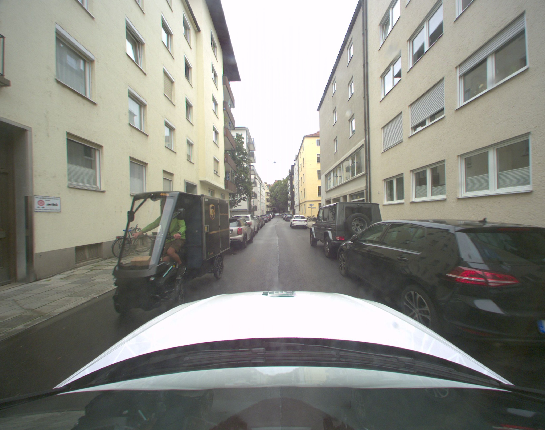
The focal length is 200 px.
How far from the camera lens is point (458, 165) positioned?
21.2 ft

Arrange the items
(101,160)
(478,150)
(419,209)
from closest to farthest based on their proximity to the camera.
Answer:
(478,150), (101,160), (419,209)

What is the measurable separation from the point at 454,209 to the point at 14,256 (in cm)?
1210

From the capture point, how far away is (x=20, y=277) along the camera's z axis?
4815 millimetres

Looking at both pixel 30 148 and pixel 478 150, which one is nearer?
pixel 30 148

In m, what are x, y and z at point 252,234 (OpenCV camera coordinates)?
(-1.39, 1.18, 12.10)

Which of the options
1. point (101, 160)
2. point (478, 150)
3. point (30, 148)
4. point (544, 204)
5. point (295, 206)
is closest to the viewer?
point (544, 204)

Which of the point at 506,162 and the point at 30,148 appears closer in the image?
the point at 30,148

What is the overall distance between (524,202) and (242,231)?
8.81m

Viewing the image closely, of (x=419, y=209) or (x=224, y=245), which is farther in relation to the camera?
(x=419, y=209)

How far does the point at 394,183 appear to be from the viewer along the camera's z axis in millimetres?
10044

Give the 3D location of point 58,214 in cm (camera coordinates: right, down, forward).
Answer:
(-582, 2, 546)

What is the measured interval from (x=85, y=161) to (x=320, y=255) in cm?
862

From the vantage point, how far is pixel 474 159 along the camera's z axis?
6.47 metres

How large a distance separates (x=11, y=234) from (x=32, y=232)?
448 millimetres

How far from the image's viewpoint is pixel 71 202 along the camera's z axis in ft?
19.1

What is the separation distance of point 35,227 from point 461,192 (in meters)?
11.7

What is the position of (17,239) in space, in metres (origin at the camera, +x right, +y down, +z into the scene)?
(-6.12, 0.59, 4.83)

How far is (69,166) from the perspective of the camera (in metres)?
5.79

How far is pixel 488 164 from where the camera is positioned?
559 centimetres

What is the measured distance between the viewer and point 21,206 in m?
4.87

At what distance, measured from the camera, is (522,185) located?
4.83 metres

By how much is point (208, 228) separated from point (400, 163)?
9.08 metres
